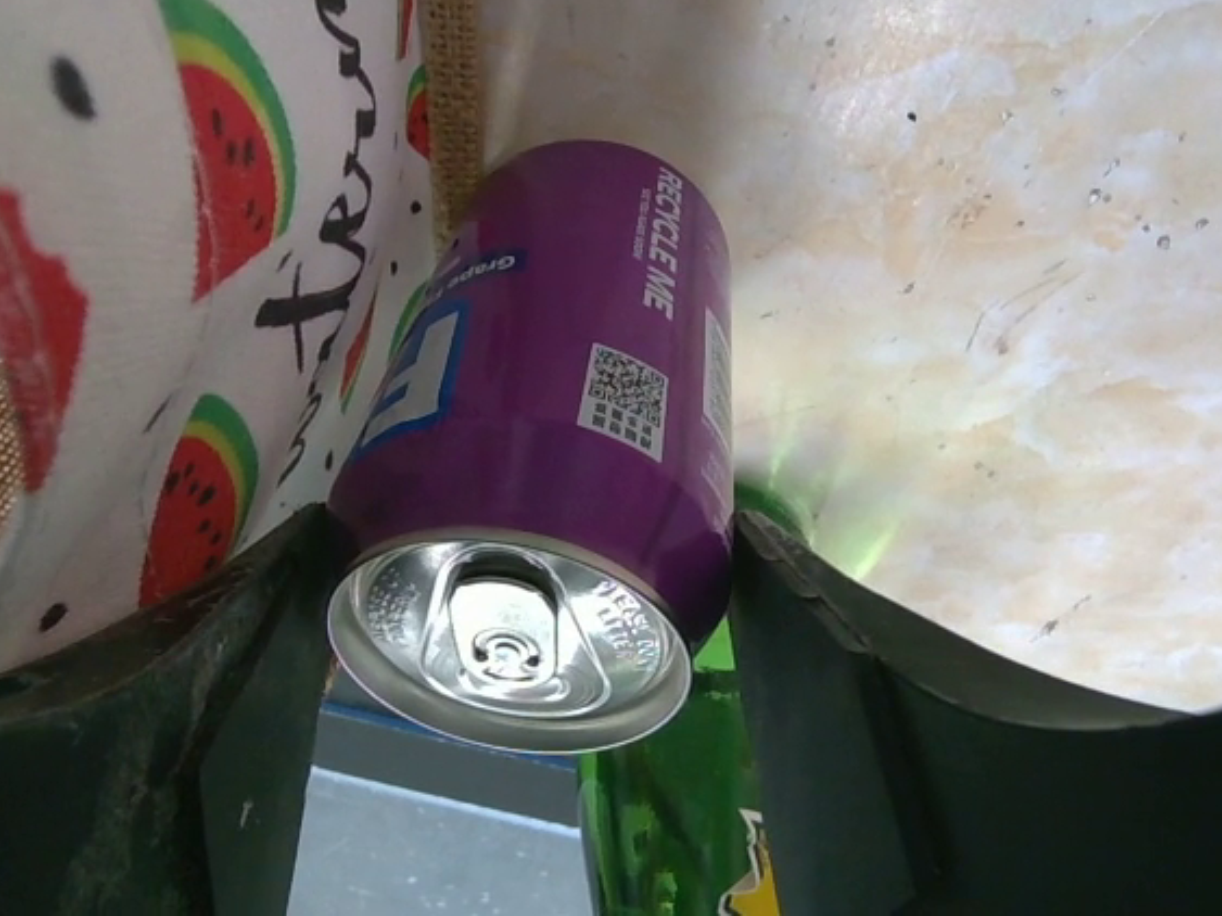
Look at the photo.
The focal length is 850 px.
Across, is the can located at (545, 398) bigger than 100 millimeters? Nope.
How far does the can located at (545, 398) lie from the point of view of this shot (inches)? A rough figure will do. Roughly 5 inches.
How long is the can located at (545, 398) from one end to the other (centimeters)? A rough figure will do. Roughly 12 centimeters.
